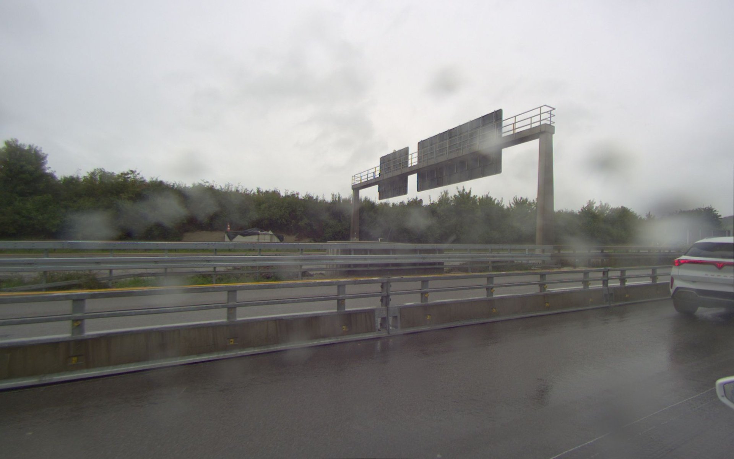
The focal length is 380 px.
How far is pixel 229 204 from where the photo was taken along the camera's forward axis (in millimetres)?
37857

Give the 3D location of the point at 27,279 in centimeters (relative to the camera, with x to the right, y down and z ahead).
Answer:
(-851, 113, 935)

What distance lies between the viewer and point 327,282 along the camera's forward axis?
1053 centimetres

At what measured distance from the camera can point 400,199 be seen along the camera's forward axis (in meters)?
53.9

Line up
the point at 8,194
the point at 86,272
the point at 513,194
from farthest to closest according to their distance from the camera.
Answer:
the point at 513,194 → the point at 8,194 → the point at 86,272

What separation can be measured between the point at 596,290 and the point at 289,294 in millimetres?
6738

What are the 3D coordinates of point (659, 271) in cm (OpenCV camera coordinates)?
(558, 73, 724)

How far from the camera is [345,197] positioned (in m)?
50.3

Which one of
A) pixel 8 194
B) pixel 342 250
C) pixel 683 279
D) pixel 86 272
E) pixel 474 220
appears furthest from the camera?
pixel 474 220

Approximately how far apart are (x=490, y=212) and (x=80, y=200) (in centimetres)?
4713

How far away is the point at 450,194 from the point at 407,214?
422 inches

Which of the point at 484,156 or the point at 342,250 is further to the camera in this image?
the point at 484,156

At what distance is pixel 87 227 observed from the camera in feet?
97.3

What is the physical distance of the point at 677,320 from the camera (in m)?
6.90

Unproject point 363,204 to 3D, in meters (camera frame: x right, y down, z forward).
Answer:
(-0.73, -3.18, 44.03)

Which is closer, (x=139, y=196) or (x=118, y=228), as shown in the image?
(x=118, y=228)

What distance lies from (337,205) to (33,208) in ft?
85.6

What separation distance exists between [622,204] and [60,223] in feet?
268

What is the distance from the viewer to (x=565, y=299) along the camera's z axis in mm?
8195

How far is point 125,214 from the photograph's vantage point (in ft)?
103

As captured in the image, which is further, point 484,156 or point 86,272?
point 484,156

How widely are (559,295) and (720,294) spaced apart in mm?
2458

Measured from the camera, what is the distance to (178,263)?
423 inches
